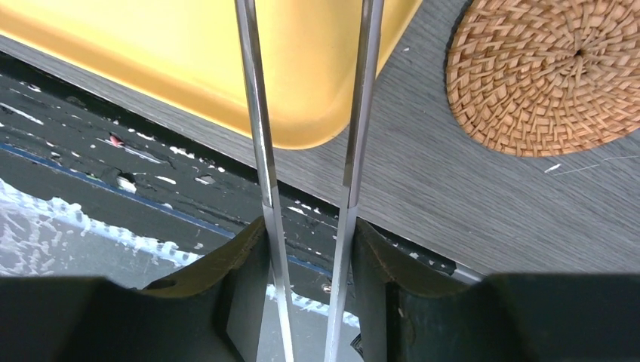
In standard image coordinates, is the x value of the yellow tray near x=158, y=44 less than half the image width?

yes

Which side of the woven coaster near x=543, y=72 would you tap to send it toward the middle of the picture, right or left?

right

